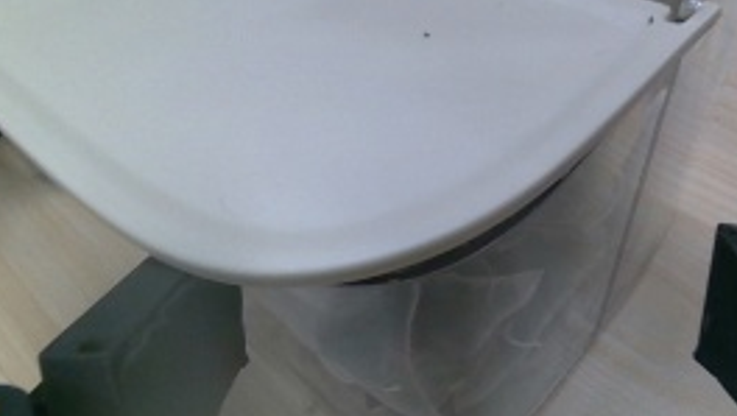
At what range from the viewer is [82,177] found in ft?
0.340

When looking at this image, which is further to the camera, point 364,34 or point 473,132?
point 364,34

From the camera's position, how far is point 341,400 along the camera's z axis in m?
0.175

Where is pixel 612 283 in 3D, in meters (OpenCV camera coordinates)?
(0.069, 0.021, 0.166)

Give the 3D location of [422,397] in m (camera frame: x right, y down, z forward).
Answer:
(0.012, 0.041, 0.130)

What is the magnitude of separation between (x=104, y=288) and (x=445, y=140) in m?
0.190

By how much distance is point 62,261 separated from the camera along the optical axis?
257mm

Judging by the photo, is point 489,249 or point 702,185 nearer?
point 489,249

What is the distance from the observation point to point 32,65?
0.128 metres

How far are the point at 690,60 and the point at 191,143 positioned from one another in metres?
0.095

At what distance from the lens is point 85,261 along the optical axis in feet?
0.837

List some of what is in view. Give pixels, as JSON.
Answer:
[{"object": "clear wall", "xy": [501, 305]}]

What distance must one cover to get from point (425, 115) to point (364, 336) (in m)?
0.045

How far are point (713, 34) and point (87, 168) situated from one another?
0.403 feet

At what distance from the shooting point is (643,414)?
0.569 feet

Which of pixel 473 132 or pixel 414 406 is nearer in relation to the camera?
pixel 473 132

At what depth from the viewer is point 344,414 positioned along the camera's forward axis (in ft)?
0.598

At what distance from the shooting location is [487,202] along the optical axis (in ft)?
0.286
